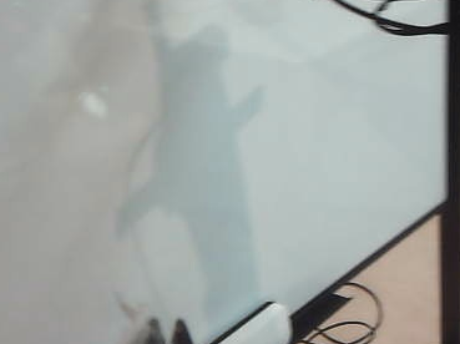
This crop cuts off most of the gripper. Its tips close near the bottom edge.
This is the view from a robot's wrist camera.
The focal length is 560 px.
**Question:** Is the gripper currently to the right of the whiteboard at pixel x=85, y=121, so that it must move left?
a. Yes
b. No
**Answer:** a

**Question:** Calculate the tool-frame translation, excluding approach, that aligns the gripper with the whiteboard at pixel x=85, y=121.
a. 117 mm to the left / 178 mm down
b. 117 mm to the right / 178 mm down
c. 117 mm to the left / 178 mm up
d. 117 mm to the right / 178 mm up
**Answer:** a

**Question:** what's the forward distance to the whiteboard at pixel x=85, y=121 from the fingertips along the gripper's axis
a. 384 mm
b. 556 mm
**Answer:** a

